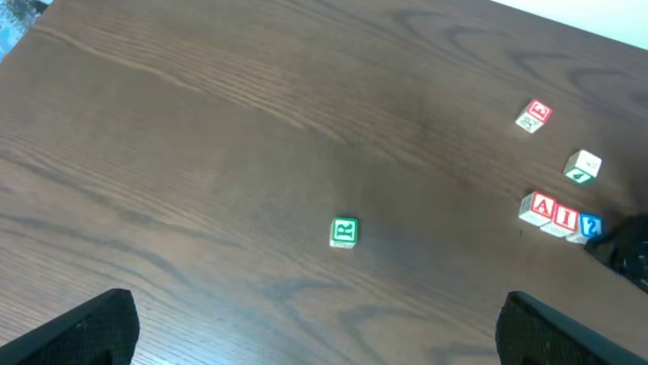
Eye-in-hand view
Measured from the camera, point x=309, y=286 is nineteen inches away.
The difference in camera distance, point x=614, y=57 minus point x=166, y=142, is four inches.
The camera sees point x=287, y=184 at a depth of twenty-one inches.
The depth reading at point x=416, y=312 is nineteen inches.
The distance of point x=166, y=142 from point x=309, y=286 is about eleven inches.
